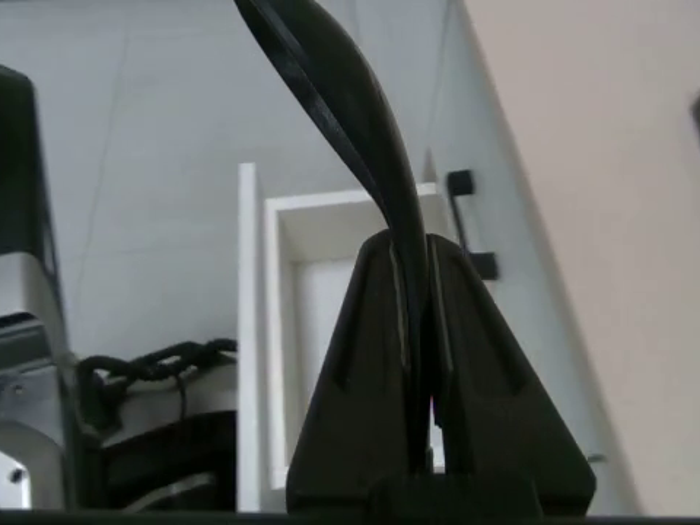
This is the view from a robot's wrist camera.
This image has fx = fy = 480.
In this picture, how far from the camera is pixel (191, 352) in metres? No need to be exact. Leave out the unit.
0.86
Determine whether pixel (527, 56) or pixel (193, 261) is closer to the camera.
pixel (527, 56)
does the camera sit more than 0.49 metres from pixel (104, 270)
yep
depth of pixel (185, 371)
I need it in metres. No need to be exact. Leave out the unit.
0.84
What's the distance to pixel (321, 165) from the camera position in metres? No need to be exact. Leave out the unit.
1.23
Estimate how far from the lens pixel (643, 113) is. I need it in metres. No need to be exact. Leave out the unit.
0.23
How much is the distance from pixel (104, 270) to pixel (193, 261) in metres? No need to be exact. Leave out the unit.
0.22
